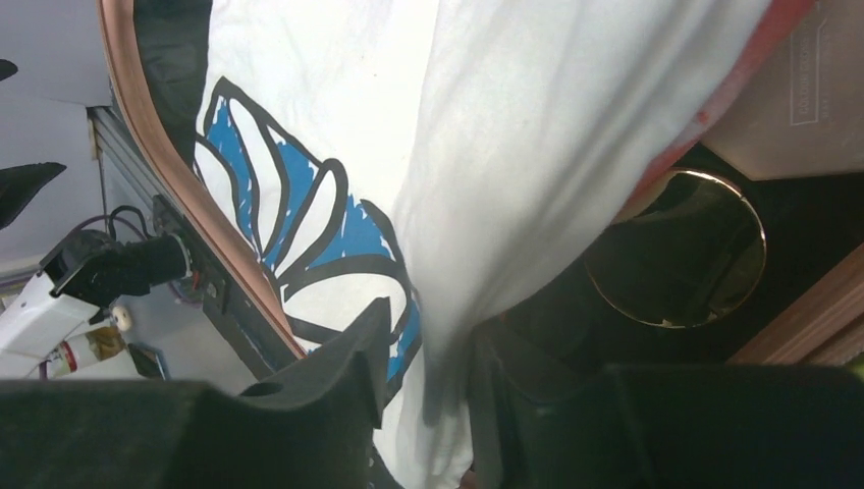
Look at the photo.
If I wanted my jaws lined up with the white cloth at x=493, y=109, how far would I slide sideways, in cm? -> 1.8 to the right
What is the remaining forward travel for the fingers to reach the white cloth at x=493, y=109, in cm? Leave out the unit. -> 2.1
